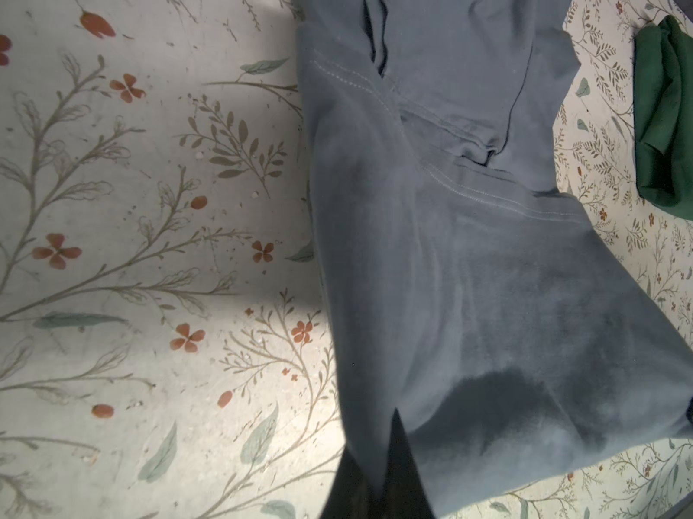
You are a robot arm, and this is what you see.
How far is the point at (643,100) from me, looking through this camera?
[1] 48 centimeters [2] 34 centimeters
-> [2]
What is the depth value of the point at (571,397)?
[1] 15 centimeters [2] 9 centimeters
-> [1]
Depth of the point at (433,406) from the viewer?
[1] 3 centimeters [2] 30 centimeters [3] 14 centimeters [4] 6 centimeters
-> [3]
Along the viewing direction, how far away is the point at (49,484)?
[1] 14 centimeters [2] 9 centimeters
-> [1]
From the camera, how far is the point at (43,150)?
[1] 14 centimeters [2] 7 centimeters [3] 4 centimeters
-> [1]
How far is the point at (692,54) from me, looking through this camera?
[1] 21 centimeters [2] 32 centimeters [3] 49 centimeters
-> [2]
how far is it the point at (49,484) to the point at (571,397)
[1] 25 centimeters [2] 49 centimeters
-> [1]
How far is the point at (433,406) away from the point at (692,54)?
[1] 12 centimeters [2] 53 centimeters [3] 111 centimeters [4] 25 centimeters
-> [2]
